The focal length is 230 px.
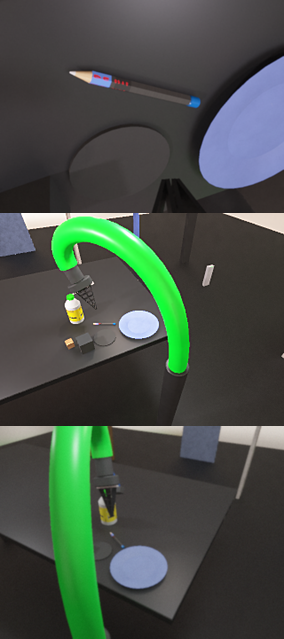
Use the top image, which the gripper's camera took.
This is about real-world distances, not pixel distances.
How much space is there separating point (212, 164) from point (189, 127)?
2.25 inches

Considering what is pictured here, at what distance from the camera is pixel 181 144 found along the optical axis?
0.23m

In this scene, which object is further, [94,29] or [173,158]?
[173,158]

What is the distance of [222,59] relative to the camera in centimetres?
18.6

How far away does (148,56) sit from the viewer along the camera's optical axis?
163 millimetres

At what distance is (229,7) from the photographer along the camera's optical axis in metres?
0.16

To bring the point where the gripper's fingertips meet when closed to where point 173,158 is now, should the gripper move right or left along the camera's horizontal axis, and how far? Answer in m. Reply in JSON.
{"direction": "right", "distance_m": 0.021}

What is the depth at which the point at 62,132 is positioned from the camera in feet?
0.57

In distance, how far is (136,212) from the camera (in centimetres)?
27.3

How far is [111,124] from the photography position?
0.19 m

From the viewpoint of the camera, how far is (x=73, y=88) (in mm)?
158

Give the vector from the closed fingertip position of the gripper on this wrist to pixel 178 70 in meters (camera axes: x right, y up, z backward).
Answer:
(0.017, 0.061, -0.087)

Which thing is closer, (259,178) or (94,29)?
(94,29)

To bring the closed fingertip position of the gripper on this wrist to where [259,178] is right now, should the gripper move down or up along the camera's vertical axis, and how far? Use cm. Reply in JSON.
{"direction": "down", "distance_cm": 6.0}

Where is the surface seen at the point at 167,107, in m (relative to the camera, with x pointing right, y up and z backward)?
(0.022, -0.001, -0.196)

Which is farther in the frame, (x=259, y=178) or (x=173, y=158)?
(x=259, y=178)

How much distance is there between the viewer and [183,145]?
23.1 centimetres

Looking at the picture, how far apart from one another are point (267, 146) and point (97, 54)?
236 millimetres

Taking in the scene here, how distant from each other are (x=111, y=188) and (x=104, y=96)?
0.10m

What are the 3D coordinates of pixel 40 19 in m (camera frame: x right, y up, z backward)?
(-0.057, 0.049, -0.128)

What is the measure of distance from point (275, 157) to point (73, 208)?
0.812 ft

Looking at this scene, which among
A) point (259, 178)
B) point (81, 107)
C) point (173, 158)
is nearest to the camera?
point (81, 107)

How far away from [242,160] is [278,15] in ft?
0.55

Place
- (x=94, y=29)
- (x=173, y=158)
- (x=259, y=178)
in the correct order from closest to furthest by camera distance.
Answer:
1. (x=94, y=29)
2. (x=173, y=158)
3. (x=259, y=178)

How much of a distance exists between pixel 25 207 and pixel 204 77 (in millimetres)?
174

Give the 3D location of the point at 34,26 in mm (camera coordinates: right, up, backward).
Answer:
(-61, 45, -129)

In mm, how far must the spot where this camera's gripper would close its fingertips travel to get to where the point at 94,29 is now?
103
